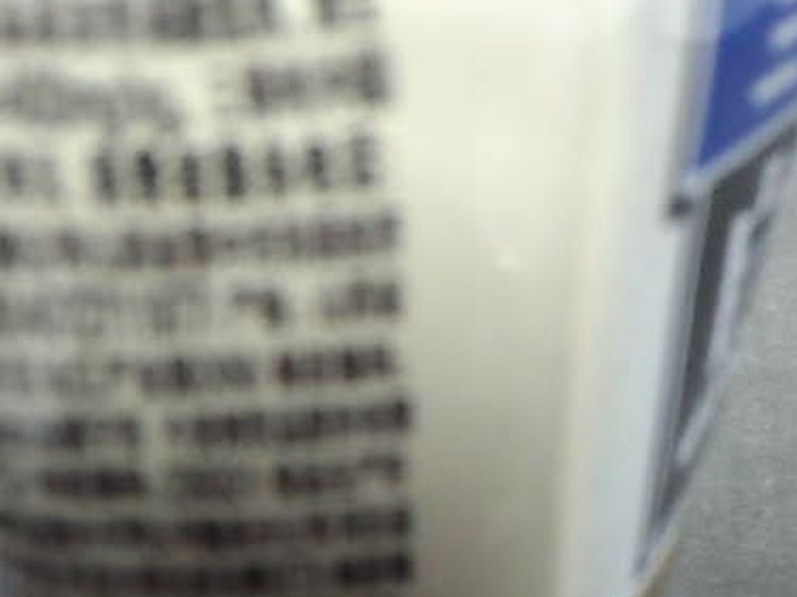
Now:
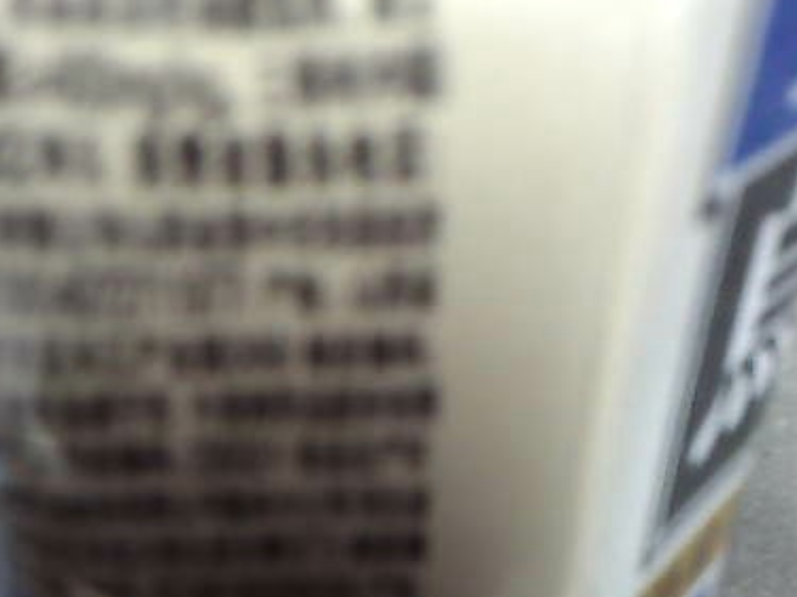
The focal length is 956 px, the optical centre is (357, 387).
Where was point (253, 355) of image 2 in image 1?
moved
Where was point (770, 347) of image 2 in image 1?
moved
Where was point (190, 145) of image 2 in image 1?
moved
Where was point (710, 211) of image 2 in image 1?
moved
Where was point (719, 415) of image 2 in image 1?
moved
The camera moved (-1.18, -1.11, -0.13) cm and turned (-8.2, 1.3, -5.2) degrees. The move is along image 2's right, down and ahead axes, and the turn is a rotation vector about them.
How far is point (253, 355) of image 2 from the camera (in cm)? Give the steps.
Match in image 1: it moved, so can't triangulate
Depth ≈ 4.7 cm
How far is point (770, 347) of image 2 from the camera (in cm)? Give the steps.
Match in image 1: it moved, so can't triangulate
Depth ≈ 6.3 cm
